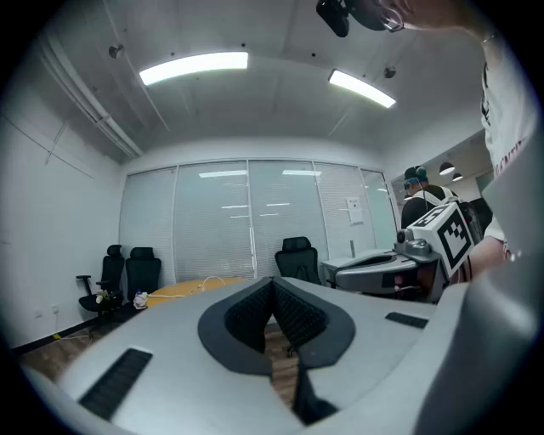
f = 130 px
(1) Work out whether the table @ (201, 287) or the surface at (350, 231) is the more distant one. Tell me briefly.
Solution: The more distant is the surface at (350, 231).
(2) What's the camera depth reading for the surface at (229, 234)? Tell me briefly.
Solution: About 1.55 meters from the camera.
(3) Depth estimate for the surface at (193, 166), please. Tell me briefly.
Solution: It's about 1.65 meters away.
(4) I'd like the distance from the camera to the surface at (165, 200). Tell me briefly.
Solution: I'd say 1.49 meters.
